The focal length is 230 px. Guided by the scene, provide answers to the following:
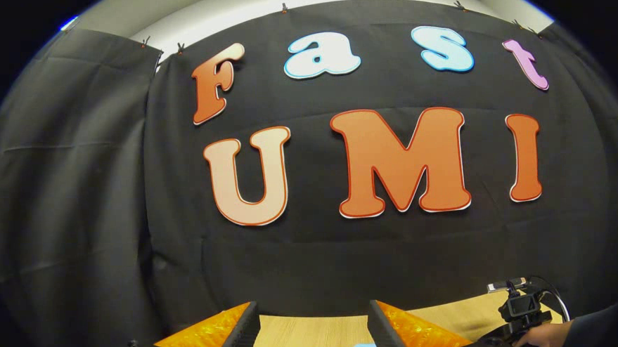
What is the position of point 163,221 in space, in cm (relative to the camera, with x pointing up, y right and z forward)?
(-18.5, -56.3, 71.7)

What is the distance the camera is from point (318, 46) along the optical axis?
0.65 metres

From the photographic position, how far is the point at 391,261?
0.56 meters

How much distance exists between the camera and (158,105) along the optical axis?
0.82 meters

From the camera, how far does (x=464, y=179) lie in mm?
523

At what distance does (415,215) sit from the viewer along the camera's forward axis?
552mm

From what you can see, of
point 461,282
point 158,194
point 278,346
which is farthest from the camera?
point 158,194

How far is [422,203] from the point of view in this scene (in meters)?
0.55

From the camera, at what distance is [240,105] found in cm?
70.2

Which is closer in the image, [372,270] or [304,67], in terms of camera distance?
[372,270]

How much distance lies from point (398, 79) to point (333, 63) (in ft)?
0.67

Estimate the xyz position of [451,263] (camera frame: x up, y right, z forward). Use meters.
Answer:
(-0.283, 0.428, 0.519)

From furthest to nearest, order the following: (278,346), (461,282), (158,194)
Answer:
(158,194), (461,282), (278,346)

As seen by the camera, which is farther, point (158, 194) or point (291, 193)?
point (158, 194)

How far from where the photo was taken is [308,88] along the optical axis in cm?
64.7

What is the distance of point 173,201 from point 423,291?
950mm

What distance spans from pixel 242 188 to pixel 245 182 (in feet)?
0.07

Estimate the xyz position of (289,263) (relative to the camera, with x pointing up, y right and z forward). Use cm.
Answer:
(-30.8, -6.1, 62.6)

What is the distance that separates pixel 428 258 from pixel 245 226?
0.57m

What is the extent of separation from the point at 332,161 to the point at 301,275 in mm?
393

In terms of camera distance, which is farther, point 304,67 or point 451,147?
point 304,67

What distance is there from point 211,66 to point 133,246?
0.84m

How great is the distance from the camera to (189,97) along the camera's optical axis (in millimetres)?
788
